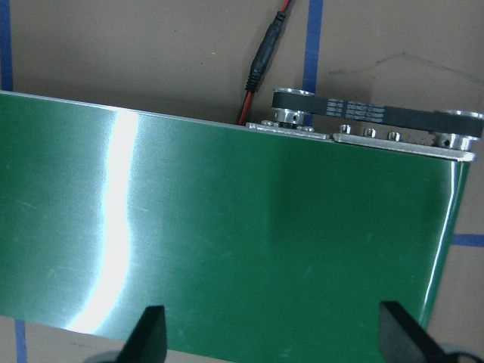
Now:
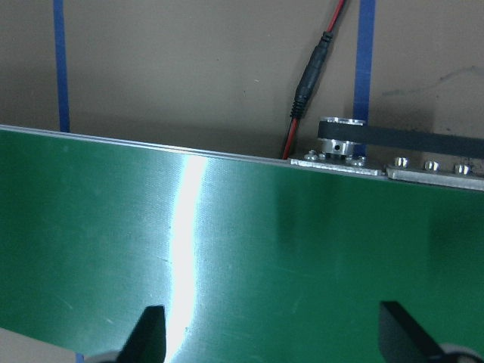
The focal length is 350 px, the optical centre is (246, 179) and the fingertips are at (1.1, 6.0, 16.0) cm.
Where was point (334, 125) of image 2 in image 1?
[287, 95]
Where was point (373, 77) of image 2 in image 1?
[321, 57]
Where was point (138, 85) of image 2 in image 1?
[90, 51]
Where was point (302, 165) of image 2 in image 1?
[260, 129]
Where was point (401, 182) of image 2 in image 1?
[345, 145]
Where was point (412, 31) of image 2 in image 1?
[354, 18]
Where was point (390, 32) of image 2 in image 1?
[336, 18]
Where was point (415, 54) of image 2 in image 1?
[357, 38]
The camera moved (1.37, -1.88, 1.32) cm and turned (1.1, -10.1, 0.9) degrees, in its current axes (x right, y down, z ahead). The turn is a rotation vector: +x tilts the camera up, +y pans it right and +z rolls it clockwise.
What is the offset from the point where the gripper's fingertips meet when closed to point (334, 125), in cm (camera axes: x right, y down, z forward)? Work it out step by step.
Same point in image 1: (287, 95)
Lens distortion: small
Without the rotation = (287, 95) rotated by (-1.1, 10.1, -0.9) degrees = (350, 98)
Shift in y = 98 - 125 = -27 px
Pixels from centre = 98 - 179 = -81 px
Depth = (focal length * move down - pixels from centre * move ahead) / shift = (350 * (-1.88) - (-81) * 1.32) / (-27) = (-658 - (-106.92)) / (-27) = -551.08 / (-27) = 20.4 cm
Right of the camera = (x - centre x) * depth / focal length = (334 - 246) * 20.4 / 350 = 5.1 cm
Down from the camera = (y - centre y) * depth / focal length = (125 - 179) * 20.4 / 350 = -3.1 cm
From the fingertips = (right, down, depth) - fingertips = (5.1, -3.1, 20.4) - (1.1, 6.0, 16.0) = (4.0, -9.1, 4.4) cm
Between the fingers? no
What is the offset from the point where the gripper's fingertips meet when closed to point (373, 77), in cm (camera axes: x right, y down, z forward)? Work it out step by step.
Same point in image 1: (321, 57)
Lens distortion: small
Without the rotation = (321, 57) rotated by (-1.1, 10.1, -0.9) degrees = (386, 56)
Shift in y = 56 - 77 = -21 px
Pixels from centre = 56 - 179 = -123 px
Depth = (focal length * move down - pixels from centre * move ahead) / shift = (350 * (-1.88) - (-123) * 1.32) / (-21) = (-658 - (-162.36)) / (-21) = -495.64 / (-21) = 23.6 cm
Right of the camera = (x - centre x) * depth / focal length = (373 - 246) * 23.6 / 350 = 8.6 cm
Down from the camera = (y - centre y) * depth / focal length = (77 - 179) * 23.6 / 350 = -6.9 cm
From the fingertips = (right, down, depth) - fingertips = (8.6, -6.9, 23.6) - (1.1, 6.0, 16.0) = (7.5, -12.9, 7.6) cm
Between the fingers? no
